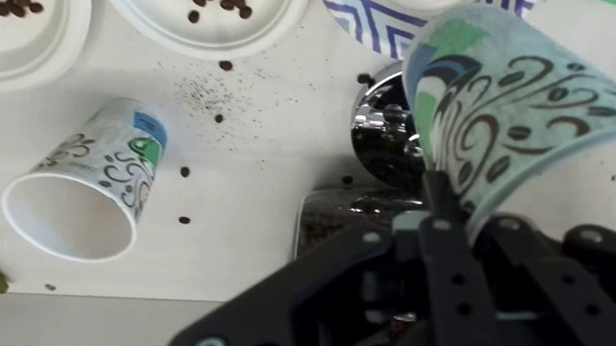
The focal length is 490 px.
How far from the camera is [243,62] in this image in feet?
1.28

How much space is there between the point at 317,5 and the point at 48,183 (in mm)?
232

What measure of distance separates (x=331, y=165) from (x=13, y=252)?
0.37 metres

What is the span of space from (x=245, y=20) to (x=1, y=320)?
18.62 inches

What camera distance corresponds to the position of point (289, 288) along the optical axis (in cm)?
10.4

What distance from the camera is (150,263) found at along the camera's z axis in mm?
564

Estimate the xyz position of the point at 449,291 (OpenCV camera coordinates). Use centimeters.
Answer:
(2.7, 2.3, 9.4)

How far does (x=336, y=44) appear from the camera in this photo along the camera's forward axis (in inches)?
14.55

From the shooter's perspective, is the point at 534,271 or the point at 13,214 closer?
the point at 534,271

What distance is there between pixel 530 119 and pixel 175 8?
0.30 m

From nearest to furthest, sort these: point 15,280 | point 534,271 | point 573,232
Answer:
point 534,271, point 573,232, point 15,280

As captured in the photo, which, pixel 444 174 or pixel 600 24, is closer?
pixel 444 174

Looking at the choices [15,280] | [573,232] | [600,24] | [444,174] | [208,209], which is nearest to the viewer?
[573,232]

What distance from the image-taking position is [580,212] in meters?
0.16

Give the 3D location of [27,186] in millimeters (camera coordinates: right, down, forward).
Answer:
(-189, 9, 355)

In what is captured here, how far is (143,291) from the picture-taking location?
0.60m

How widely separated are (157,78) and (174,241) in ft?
0.65

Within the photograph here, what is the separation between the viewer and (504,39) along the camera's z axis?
0.17m

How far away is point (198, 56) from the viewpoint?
37.4 centimetres

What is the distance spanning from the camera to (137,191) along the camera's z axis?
0.37m

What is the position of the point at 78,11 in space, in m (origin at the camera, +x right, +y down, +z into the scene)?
(-0.160, -0.114, 0.360)

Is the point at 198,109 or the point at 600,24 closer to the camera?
the point at 600,24

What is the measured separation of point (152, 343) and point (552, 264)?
547mm
